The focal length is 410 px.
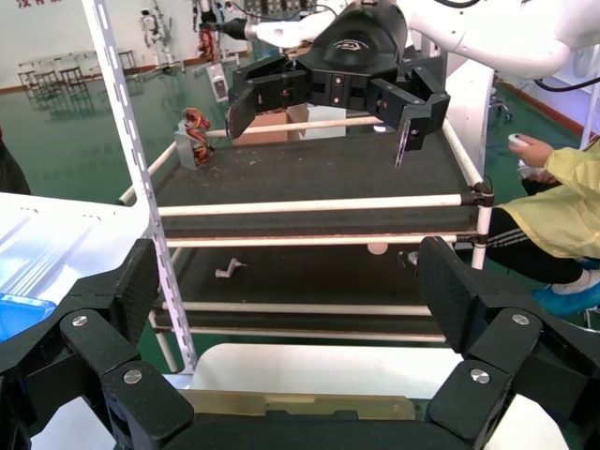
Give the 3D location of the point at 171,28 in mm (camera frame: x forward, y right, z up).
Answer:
(4694, -1521, 2317)

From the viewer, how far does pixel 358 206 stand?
1.19 m

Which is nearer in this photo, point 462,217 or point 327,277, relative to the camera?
point 462,217

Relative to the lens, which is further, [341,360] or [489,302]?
[341,360]

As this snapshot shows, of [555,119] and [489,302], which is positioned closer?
[489,302]

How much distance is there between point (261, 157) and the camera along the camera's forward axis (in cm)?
158.5

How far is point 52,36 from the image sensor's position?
4402 mm

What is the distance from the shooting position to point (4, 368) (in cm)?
8.5

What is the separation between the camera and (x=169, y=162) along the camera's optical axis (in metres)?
1.54

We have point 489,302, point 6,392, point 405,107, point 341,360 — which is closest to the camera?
point 6,392

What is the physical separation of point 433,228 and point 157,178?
3.066 feet

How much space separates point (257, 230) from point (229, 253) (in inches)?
21.79

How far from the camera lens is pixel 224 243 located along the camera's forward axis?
4.137 feet

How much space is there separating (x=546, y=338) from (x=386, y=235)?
3.642ft

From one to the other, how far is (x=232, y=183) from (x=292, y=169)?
0.23 meters

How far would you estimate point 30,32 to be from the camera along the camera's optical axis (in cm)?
436.2

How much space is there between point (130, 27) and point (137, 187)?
4933 mm

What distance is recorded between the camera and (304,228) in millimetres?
1238

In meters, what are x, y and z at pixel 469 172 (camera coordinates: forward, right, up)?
(1.215, 0.480, 0.151)

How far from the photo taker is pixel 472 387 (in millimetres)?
84

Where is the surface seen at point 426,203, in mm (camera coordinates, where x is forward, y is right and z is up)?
(1156, 343, 57)

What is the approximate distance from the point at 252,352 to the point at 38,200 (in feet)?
1.57

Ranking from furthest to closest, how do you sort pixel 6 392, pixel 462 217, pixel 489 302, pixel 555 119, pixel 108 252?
1. pixel 555 119
2. pixel 462 217
3. pixel 108 252
4. pixel 489 302
5. pixel 6 392
